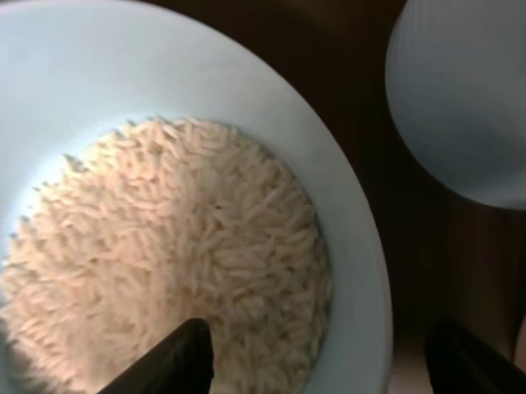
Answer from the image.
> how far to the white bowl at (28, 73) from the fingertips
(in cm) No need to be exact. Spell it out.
Nine centimetres.
